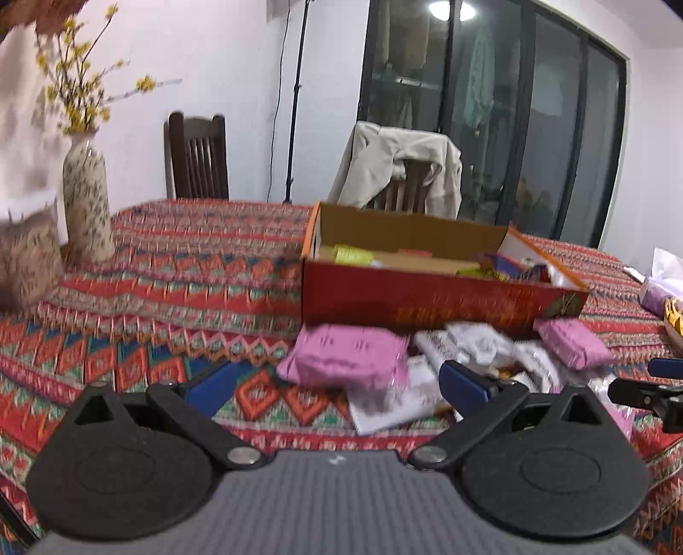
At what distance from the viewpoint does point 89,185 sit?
1.031 feet

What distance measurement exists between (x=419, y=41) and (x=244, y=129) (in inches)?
55.18

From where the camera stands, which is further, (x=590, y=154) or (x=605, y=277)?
(x=590, y=154)

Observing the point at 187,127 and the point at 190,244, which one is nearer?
the point at 190,244

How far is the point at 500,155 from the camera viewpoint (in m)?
2.044

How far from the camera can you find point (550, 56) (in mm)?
1537

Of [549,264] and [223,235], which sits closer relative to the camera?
[549,264]

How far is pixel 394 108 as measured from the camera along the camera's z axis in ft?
6.304

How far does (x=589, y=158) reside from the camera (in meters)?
1.900

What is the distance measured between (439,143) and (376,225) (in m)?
0.990

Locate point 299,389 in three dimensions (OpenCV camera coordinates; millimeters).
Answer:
(-28, 78, 227)

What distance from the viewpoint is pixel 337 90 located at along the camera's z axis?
164.7 cm

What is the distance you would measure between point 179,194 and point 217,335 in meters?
0.686

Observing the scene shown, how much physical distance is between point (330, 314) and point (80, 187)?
368 millimetres

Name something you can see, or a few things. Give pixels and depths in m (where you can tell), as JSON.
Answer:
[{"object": "red cardboard box", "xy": [426, 299], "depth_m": 0.283}, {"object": "purple tissue pack", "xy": [658, 285]}, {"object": "patterned vase", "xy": [85, 201], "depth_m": 0.317}]

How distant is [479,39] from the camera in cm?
162.9

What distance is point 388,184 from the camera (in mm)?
1329

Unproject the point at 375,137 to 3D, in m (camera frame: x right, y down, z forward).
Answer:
(0.156, -0.617, 1.235)
